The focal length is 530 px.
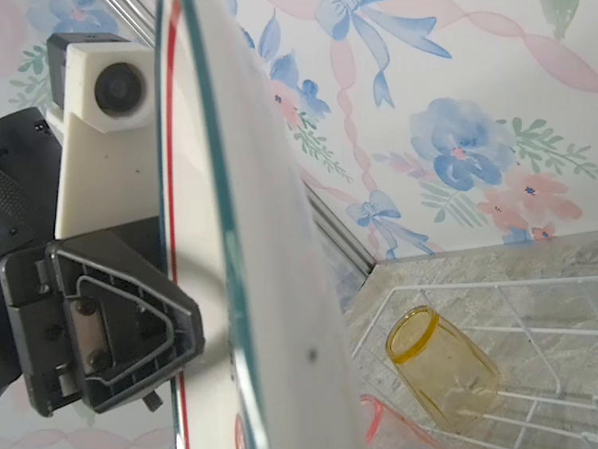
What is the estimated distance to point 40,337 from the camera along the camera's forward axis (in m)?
0.234

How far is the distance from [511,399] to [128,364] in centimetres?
42.6

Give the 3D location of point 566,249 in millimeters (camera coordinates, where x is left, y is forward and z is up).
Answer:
(-315, 602, -27)

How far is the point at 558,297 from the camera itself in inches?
22.04

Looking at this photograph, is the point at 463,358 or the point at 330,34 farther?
the point at 330,34

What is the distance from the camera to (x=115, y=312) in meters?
0.218

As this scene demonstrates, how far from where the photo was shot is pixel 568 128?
539mm

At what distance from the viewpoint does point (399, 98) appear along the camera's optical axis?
681mm

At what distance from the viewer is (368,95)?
71.9 centimetres

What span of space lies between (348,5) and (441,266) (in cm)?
38.7

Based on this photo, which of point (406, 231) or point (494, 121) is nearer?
point (494, 121)

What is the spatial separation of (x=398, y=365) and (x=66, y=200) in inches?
14.04

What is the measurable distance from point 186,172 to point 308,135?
27.92 inches

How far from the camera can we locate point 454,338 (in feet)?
1.633

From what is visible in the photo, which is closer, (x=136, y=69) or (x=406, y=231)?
(x=136, y=69)

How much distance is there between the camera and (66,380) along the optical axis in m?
0.237

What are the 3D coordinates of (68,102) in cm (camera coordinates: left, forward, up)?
(9.1, 22.2, 4.7)

